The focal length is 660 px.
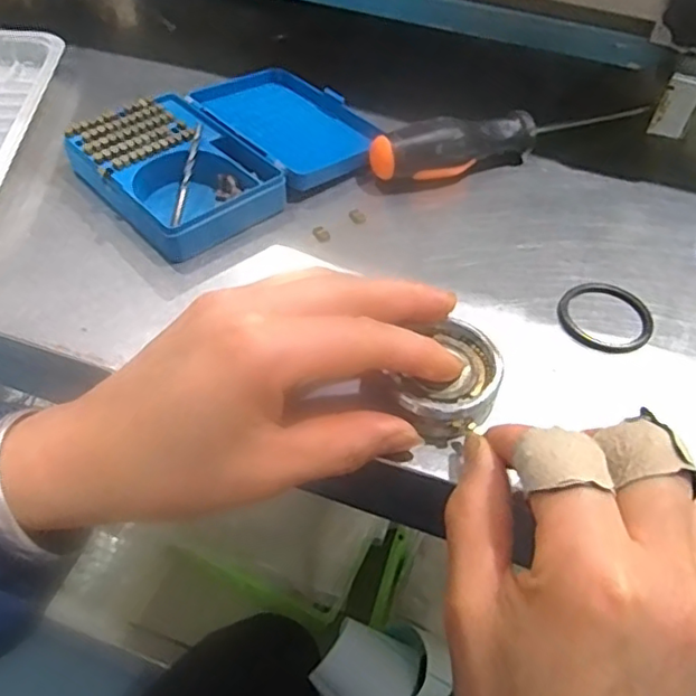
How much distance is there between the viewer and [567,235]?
13.65 inches

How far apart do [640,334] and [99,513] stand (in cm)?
23.7

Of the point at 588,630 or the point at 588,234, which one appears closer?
the point at 588,630

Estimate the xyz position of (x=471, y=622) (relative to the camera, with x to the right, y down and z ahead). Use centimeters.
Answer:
(3.8, 8.4, 20.3)

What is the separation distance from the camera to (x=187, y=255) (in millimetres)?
313

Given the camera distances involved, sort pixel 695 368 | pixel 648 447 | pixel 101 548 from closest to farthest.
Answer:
pixel 648 447 → pixel 695 368 → pixel 101 548

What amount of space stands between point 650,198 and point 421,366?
0.212 metres

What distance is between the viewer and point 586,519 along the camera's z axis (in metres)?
0.187

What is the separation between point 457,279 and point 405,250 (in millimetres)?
32

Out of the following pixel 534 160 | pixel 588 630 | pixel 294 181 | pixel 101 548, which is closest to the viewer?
pixel 588 630

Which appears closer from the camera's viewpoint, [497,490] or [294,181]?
[497,490]

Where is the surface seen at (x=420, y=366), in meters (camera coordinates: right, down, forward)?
(0.026, 0.007, 0.243)

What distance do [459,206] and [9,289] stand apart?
22.8 centimetres

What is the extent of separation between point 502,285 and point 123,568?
63.4 cm

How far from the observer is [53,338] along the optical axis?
287 mm

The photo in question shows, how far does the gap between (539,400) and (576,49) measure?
244mm

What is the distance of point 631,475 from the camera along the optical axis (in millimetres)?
199

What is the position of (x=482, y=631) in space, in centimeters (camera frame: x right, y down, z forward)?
(4.0, 8.5, 20.0)

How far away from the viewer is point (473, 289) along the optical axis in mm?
316

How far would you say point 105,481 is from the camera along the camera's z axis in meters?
0.216

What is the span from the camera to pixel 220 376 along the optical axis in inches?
8.32

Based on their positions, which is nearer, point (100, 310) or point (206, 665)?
point (100, 310)

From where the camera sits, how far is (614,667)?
174 mm
